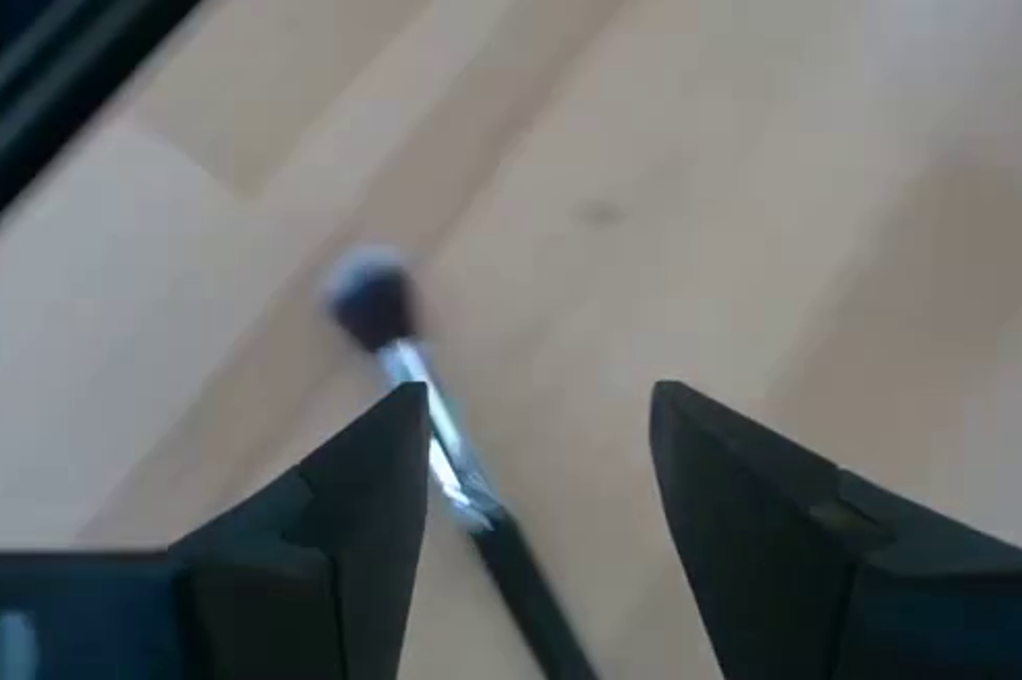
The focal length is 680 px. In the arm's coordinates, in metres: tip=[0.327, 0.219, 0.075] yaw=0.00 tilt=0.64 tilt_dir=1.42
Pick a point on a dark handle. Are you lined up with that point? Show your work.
Dark handle: at (504, 554)
Going straight down, the gripper lands at: (473, 454)
Offset right in the image ≈ 0.008 m
Offset up in the image ≈ -0.025 m
Image right, in the arm's axes = (cos(yaw), sin(yaw)) = (cos(0.00), sin(0.00)) = (1.000, 0.000)
Image up, in the arm's axes = (-sin(yaw), cos(yaw)) = (0.000, 1.000)
Move = offset right × image right + offset up × image up = 0.008 × (1.000, 0.000) + (-0.025) × (0.000, 1.000) = (0.008, -0.025) m
New position = tip + move = (0.327, 0.219) + (0.008, -0.025) = (0.335, 0.194) m
Distance to move = √(0.008² + (-0.025)²) = 0.026 m
Lined up (within 0.02 m)? 0.026 ≥ 0.02, so no
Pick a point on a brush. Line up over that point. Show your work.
Brush: at (367, 295)
Going straight down, the gripper lands at: (473, 454)
Offset right in the image ≈ -0.030 m
Offset up in the image ≈ 0.042 m
Image right, in the arm's axes = (cos(yaw), sin(yaw)) = (cos(0.00), sin(0.00)) = (1.000, 0.000)
Image up, in the arm's axes = (-sin(yaw), cos(yaw)) = (0.000, 1.000)
Move = offset right × image right + offset up × image up = -0.030 × (1.000, 0.000) + 0.042 × (0.000, 1.000) = (-0.030, 0.042) m
New position = tip + move = (0.327, 0.219) + (-0.030, 0.042) = (0.297, 0.261) m
Distance to move = √((-0.030)² + 0.042²) = 0.052 m
Lined up before the move (within 0.02 m)? 0.052 ≥ 0.02, so no
